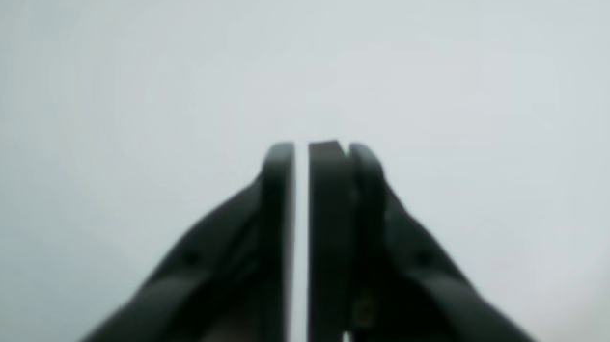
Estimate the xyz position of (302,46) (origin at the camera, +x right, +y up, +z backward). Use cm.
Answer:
(-0.2, 12.6, -54.7)

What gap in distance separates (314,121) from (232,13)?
13.6 centimetres

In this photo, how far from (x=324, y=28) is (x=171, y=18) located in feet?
0.503

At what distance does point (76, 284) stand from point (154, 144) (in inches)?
7.90

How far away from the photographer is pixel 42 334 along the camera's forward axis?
2.089 ft

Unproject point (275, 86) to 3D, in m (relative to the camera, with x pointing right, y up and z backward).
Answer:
(-0.030, 0.088, -0.558)

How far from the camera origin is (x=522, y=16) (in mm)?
539

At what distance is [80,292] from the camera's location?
0.621 metres

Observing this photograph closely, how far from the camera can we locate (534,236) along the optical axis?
0.609 metres

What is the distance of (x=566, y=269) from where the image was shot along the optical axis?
0.621m

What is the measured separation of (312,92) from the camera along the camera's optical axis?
1.838ft

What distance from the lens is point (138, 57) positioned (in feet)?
1.797

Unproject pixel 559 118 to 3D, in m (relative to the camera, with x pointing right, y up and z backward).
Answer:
(0.277, 0.057, -0.569)

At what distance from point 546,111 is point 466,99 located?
0.090 metres

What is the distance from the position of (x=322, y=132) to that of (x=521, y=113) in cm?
21.6

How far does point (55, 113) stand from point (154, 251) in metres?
0.184

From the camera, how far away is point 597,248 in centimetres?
61.4

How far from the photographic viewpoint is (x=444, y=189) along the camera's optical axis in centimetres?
59.1
